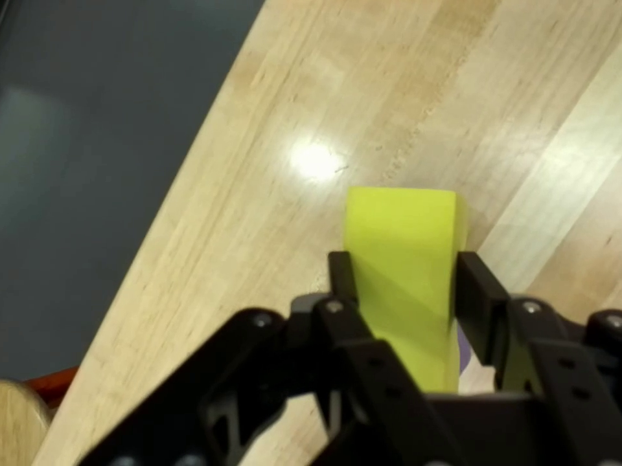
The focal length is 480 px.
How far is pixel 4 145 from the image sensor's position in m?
2.14

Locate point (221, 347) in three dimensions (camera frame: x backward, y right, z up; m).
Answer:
(-0.106, -0.020, -0.026)

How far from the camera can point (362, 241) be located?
0.16 metres

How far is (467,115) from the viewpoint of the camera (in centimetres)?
22.8

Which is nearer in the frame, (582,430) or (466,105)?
(582,430)

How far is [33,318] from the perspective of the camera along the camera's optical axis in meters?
1.98

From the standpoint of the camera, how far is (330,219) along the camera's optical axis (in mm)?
258

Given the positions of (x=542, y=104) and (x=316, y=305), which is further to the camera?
(x=542, y=104)

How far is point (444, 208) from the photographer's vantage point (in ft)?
0.51

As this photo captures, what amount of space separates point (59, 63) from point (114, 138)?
1.600 ft

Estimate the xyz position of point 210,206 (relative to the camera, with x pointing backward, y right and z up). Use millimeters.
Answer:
(-295, -62, 17)

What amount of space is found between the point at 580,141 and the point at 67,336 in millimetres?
2039

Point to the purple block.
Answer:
(464,350)

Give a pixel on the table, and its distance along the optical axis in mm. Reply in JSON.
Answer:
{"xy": [196, 272], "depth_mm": 297}

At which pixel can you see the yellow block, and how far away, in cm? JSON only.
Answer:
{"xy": [403, 233], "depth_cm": 15.8}

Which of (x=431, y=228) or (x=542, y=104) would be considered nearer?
(x=431, y=228)

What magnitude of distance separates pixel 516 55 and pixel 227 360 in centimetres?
19.7

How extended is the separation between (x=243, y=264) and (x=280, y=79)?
0.364 ft

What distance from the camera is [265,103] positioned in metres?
0.28

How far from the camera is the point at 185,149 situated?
1.65 m
